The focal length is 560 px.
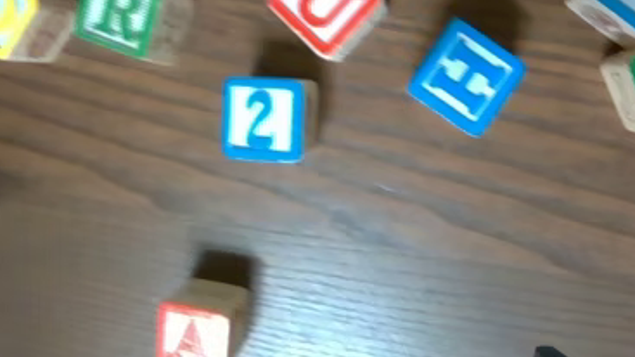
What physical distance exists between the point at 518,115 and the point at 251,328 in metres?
0.148

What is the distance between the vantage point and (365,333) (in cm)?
24.6

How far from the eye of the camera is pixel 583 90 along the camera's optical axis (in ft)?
0.699

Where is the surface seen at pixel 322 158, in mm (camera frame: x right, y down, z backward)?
(3, -8, -236)

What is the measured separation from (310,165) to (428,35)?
7.1cm

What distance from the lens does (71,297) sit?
0.886ft

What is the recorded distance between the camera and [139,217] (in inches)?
10.09

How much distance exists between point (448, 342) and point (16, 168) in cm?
21.1

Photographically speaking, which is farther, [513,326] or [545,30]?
[513,326]

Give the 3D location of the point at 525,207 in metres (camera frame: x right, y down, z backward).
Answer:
(0.085, 0.012, -0.225)

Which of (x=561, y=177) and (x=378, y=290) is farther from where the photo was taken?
(x=378, y=290)

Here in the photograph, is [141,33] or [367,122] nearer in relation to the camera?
[141,33]

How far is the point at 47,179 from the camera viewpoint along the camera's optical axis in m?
0.261

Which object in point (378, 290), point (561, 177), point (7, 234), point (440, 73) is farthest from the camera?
point (7, 234)

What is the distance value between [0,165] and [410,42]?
194mm

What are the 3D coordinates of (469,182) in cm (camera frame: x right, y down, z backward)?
(6.2, 0.2, -22.7)

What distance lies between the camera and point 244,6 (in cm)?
23.2

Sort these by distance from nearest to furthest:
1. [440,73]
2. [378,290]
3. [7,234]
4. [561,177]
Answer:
[440,73] → [561,177] → [378,290] → [7,234]

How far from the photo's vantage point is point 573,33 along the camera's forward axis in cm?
21.0

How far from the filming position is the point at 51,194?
26.2 centimetres

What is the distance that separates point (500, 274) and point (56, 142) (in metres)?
0.204

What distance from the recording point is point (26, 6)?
0.216 m

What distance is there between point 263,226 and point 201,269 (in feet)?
0.120
